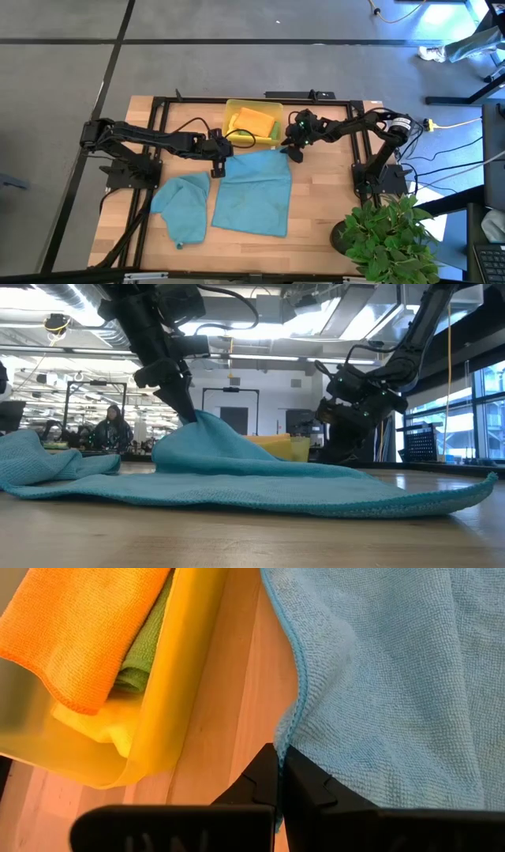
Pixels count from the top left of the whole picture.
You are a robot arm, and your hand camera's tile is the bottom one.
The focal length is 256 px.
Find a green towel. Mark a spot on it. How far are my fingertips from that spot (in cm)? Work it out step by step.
Where the fingertips would meet: at (278, 757), depth ≈ 11.0 cm
Green towel: at (146, 661), depth ≈ 17.7 cm
Forward = object depth − fingertip depth = 17.7 − 11.0 = 6.7 cm
Right of the fingertips ≈ -8.5 cm
Down from the fingertips ≈ -5.4 cm
Total distance = √(forward² + right² + down²) = √(6.7² + (-8.5)² + (-5.4)²) = 12.1 cm
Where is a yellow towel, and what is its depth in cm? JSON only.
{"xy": [106, 719], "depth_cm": 19.6}
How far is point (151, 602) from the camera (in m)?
0.178
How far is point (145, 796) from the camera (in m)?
0.213
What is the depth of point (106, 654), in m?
0.174
